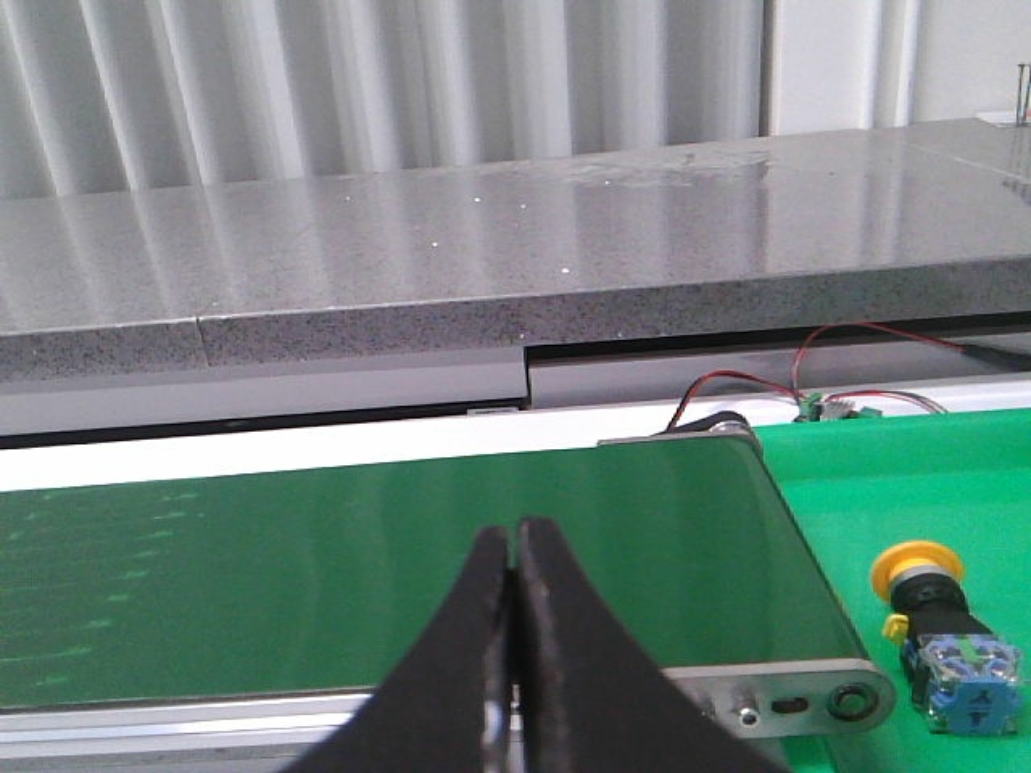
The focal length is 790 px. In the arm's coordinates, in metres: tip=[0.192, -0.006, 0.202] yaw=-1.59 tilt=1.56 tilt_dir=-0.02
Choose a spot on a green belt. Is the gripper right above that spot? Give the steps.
Green belt: at (401, 554)
Spot straight below the gripper: below the picture
Gap right in the picture ≈ -0.062 m
Gap up in the picture ≈ 0.182 m
Picture right, in the arm's axes = (cos(yaw), sin(yaw)) = (cos(-1.59), sin(-1.59)) = (-0.019, -1.000)
Picture up, in the arm's axes = (-sin(yaw), cos(yaw)) = (1.000, -0.019)
Move = gap right · picture right + gap up · picture up = -0.062 · (-0.019, -1.000) + 0.182 · (1.000, -0.019) = (0.183, 0.059) m
Goal = tip + move = (0.192, -0.006) + (0.183, 0.059) = (0.375, 0.053) m
Distance to move = √(0.183² + 0.059²) = 0.192 m
Lined up (within 0.02 m)? 0.192 ≥ 0.02, so no
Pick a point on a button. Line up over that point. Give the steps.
Button: at (939, 632)
Spot straight below the gripper: below the picture
Gap right in the picture ≈ 0.150 m
Gap up in the picture ≈ 0.162 m
Picture right, in the arm's axes = (cos(yaw), sin(yaw)) = (cos(-1.59), sin(-1.59)) = (-0.019, -1.000)
Picture up, in the arm's axes = (-sin(yaw), cos(yaw)) = (1.000, -0.019)
Move = gap right · picture right + gap up · picture up = 0.150 · (-0.019, -1.000) + 0.162 · (1.000, -0.019) = (0.159, -0.153) m
Goal = tip + move = (0.192, -0.006) + (0.159, -0.153) = (0.351, -0.159) m
Distance to move = √(0.159² + (-0.153)²) = 0.221 m
Lined up before the move (within 0.02 m)? 0.221 ≥ 0.02, so no
